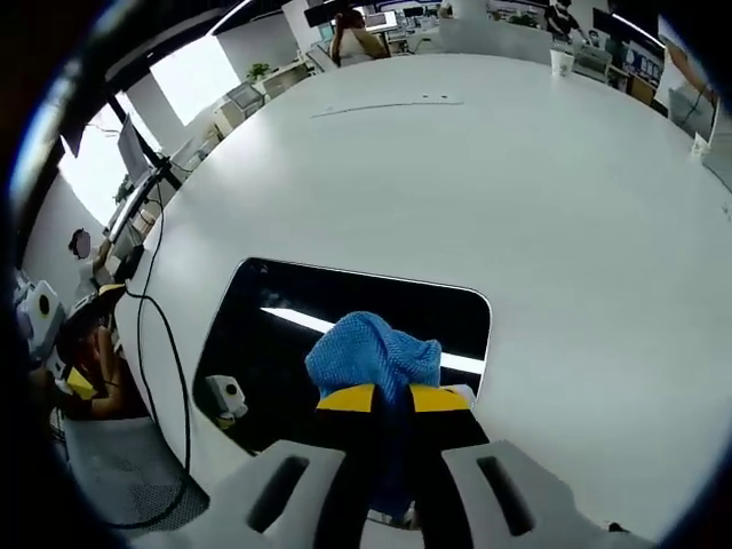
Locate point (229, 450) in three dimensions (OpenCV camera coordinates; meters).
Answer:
(-0.122, 0.140, 0.130)

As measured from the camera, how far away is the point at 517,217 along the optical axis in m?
0.166

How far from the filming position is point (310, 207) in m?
0.234

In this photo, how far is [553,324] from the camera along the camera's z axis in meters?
0.121

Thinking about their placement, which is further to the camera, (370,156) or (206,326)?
(370,156)

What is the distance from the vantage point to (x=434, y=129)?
25.9 centimetres

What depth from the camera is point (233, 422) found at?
13.8 centimetres

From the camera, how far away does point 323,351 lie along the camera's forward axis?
0.116 metres

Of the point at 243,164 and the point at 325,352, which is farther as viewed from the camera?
the point at 243,164

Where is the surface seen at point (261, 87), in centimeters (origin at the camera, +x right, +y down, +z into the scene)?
(-169.1, -276.5, 233.0)

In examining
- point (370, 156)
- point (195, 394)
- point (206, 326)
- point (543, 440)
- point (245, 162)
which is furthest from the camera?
point (245, 162)

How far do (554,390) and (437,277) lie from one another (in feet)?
0.355

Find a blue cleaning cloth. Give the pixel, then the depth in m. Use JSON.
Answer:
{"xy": [372, 355], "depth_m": 0.110}

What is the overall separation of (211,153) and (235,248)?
2.105 ft

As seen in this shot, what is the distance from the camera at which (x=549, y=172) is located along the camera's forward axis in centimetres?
18.1

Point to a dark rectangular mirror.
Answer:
(299, 333)

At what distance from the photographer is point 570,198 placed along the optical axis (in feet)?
0.527

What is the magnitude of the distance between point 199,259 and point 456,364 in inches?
12.80

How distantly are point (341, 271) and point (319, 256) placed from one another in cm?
3.1
